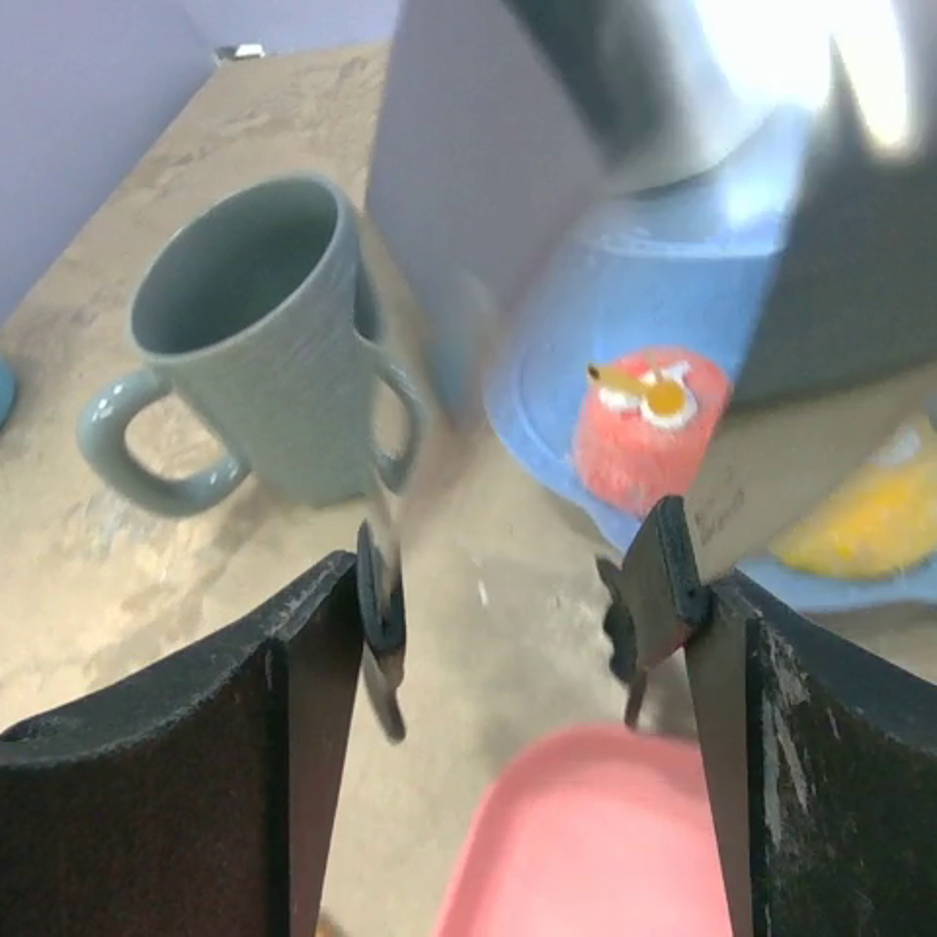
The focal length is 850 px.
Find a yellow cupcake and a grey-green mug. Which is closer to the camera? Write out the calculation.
Yellow cupcake: pixel (879, 526), depth ≈ 21.5 cm
Grey-green mug: pixel (243, 278), depth ≈ 33.4 cm
Compare the depths: 21.5 < 33.4
Answer: yellow cupcake
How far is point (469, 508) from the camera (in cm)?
30.4
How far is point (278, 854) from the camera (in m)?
0.094
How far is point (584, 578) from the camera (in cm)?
27.1
